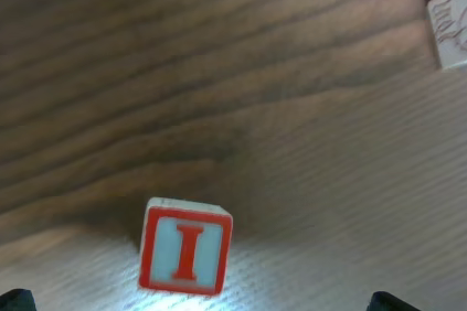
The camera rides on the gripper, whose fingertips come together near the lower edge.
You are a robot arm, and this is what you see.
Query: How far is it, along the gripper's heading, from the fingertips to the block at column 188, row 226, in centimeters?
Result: around 3.3 centimeters
